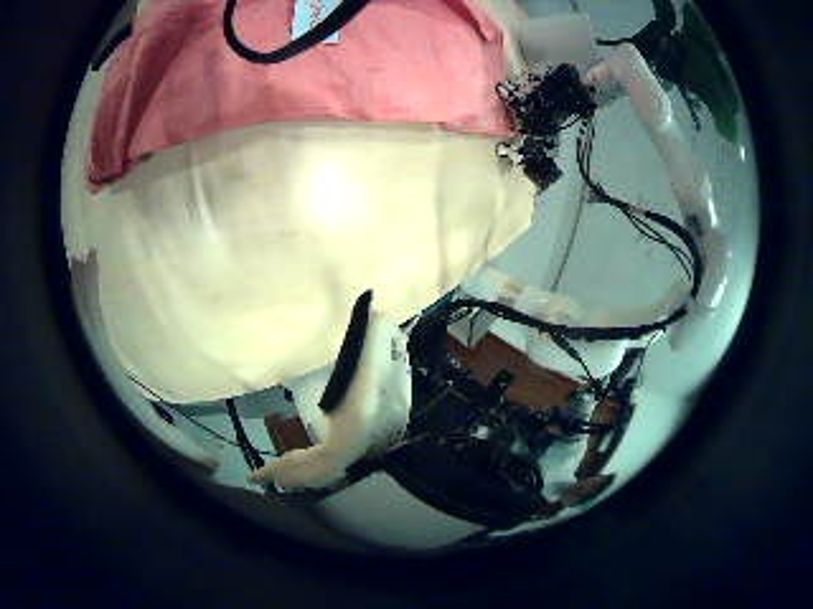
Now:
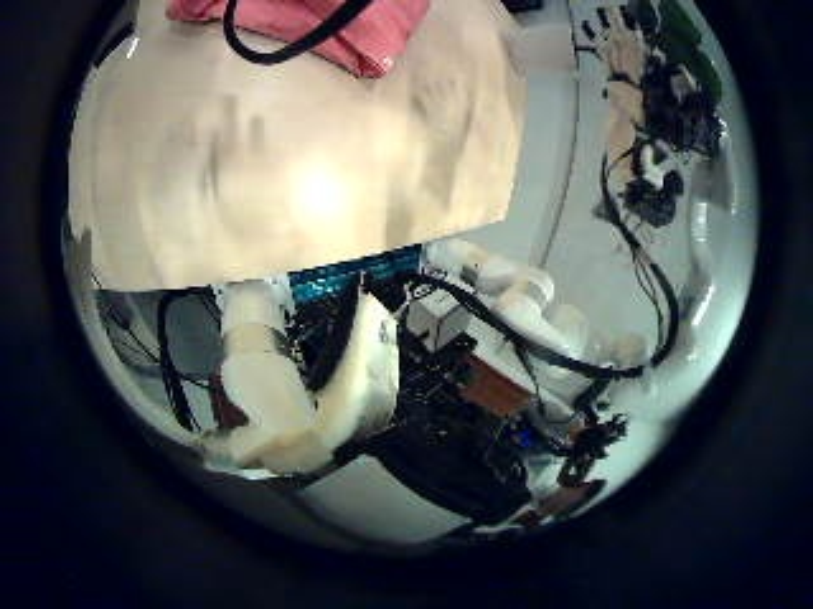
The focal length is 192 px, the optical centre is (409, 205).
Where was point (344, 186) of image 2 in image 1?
[380, 278]
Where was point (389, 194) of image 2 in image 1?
[424, 263]
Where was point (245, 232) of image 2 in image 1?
[297, 345]
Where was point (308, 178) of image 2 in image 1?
[344, 287]
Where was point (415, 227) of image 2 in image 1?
[450, 276]
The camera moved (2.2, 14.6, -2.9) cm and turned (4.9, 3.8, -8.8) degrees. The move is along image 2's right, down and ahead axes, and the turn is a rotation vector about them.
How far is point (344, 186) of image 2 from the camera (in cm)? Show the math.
In image 1: (380, 278)
Lens distortion: small
Corrected for the turn = (380, 278) rotated by (-4.9, -3.8, 8.8) degrees = (353, 292)
Shift in y = 292 - 186 = 106 px
Pixels from centre = 292 - 205 = 87 px
Depth = (focal length * move down - pixels from centre * move ahead) / shift = (192 * 14.6 - 87 * (-2.9)) / 106 = (2803.2 - (-252.3)) / 106 = 3055.5 / 106 = 28.8 cm
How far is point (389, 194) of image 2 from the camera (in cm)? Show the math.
In image 1: (424, 263)
Lens distortion: small
Corrected for the turn = (424, 263) rotated by (-4.9, -3.8, 8.8) degrees = (401, 282)
Shift in y = 282 - 194 = 88 px
Pixels from centre = 282 - 205 = 77 px
Depth = (focal length * move down - pixels from centre * move ahead) / shift = (192 * 14.6 - 77 * (-2.9)) / 88 = (2803.2 - (-223.3)) / 88 = 3026.5 / 88 = 34.4 cm
